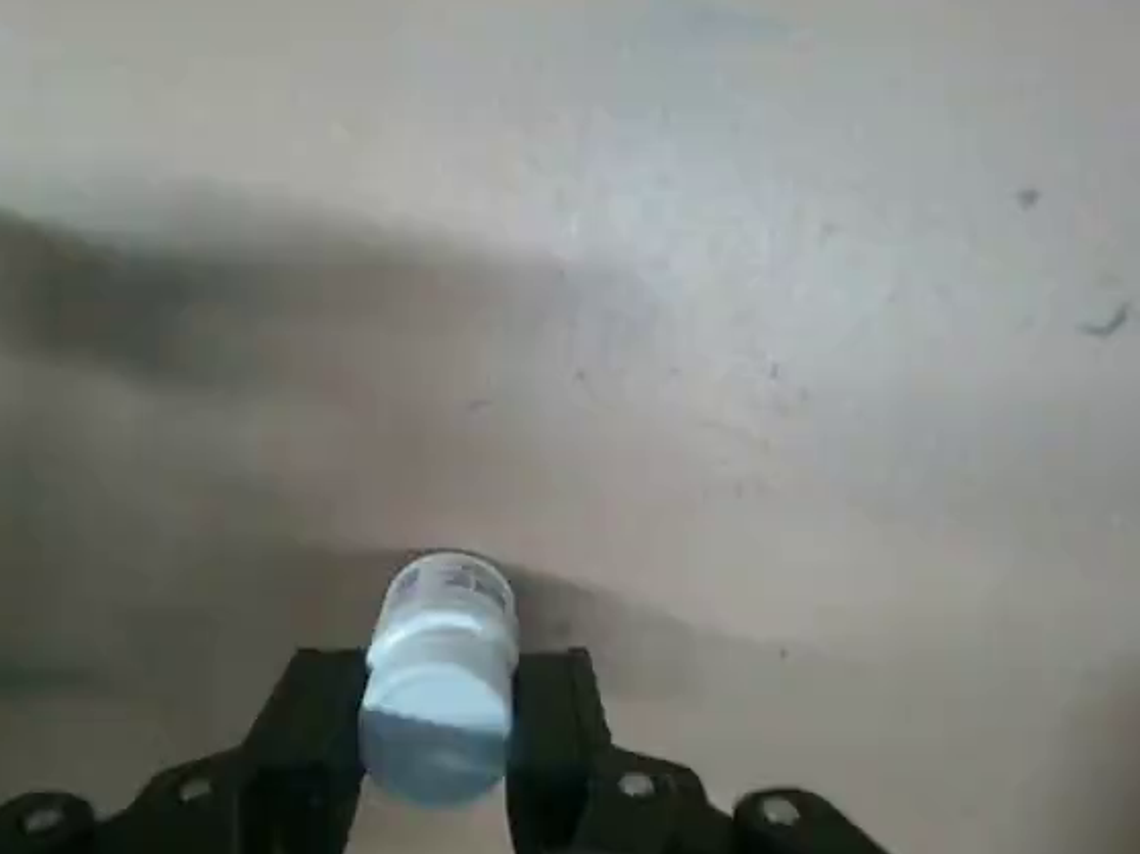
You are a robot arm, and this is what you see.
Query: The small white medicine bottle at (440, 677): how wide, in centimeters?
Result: roughly 2.5 cm
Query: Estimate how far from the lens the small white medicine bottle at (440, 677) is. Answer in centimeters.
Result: roughly 13.0 cm
